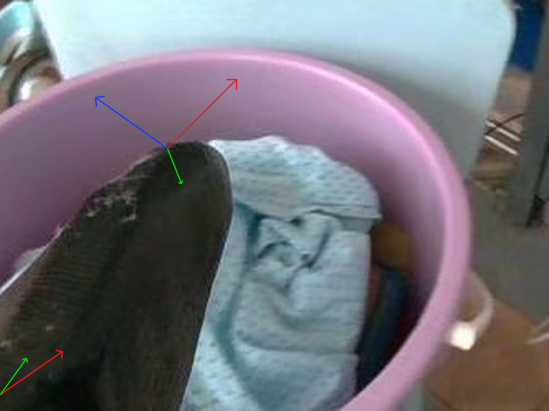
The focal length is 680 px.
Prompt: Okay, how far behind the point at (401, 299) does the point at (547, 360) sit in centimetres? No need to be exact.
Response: 46cm

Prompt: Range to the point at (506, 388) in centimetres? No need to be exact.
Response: 85cm

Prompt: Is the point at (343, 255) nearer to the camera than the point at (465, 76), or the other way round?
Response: The point at (343, 255)

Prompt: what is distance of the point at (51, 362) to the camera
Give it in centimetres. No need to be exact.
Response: 6cm

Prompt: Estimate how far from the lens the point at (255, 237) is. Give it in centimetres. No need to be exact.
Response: 35cm

